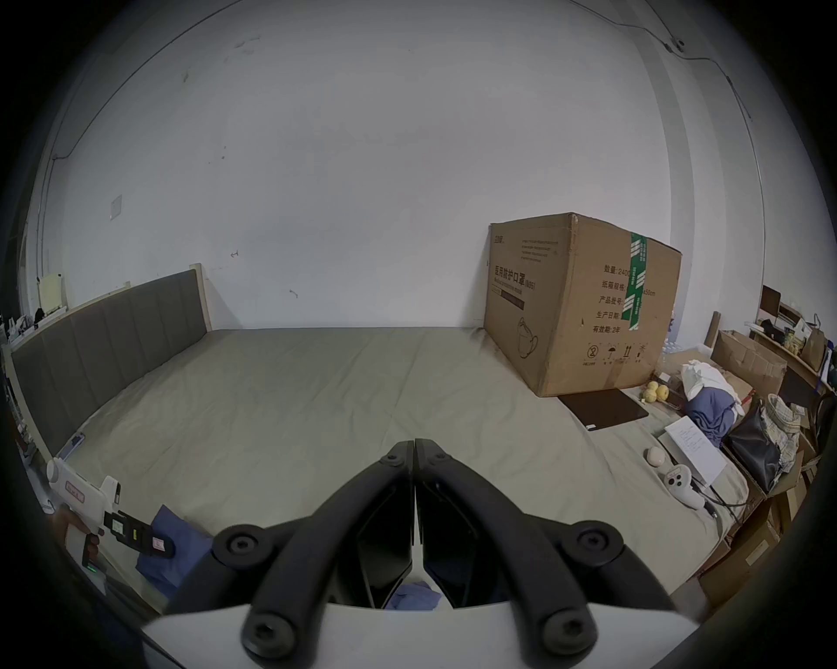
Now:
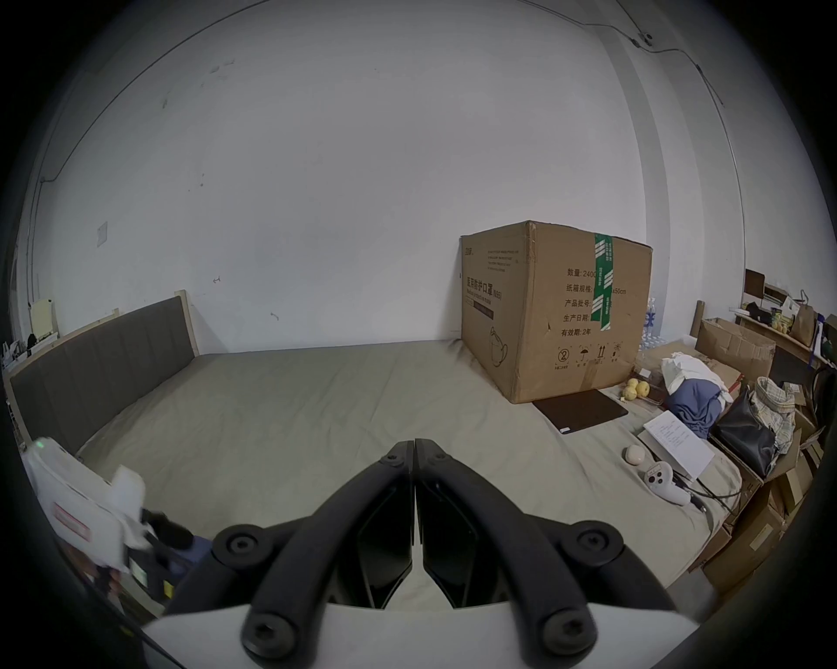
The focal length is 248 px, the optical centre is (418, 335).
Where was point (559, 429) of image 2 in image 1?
[585, 425]
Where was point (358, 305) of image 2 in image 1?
[381, 287]
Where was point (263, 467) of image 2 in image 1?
[281, 451]
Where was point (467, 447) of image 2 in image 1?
[497, 438]
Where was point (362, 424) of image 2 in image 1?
[388, 409]
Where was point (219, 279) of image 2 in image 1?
[237, 253]
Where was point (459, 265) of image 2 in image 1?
[486, 253]
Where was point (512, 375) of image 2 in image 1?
[540, 368]
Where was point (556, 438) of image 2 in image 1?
[583, 434]
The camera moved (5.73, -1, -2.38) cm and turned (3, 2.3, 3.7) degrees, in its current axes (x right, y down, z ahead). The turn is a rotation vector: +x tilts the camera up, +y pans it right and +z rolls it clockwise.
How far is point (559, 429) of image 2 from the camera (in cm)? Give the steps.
Match in image 1: (585, 425)
Lens distortion: too large to triangulate
Depth ≈ 53.0 cm
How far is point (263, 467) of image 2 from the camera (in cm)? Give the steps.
Match in image 1: (281, 451)
Lens distortion: too large to triangulate
Depth ≈ 42.2 cm
